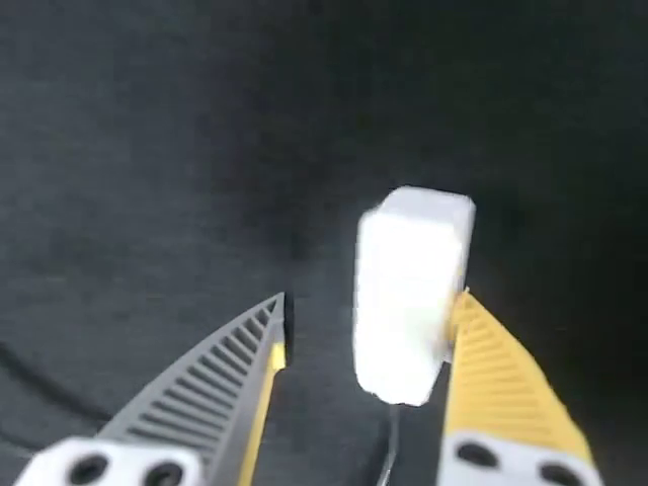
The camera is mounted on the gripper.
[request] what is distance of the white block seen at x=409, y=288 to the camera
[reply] 0.116 m.
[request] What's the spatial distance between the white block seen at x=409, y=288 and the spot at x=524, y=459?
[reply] 0.051 m.
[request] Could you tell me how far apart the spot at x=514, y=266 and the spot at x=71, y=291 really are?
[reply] 0.141 m.
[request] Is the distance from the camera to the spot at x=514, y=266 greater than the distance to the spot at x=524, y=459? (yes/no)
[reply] Yes.
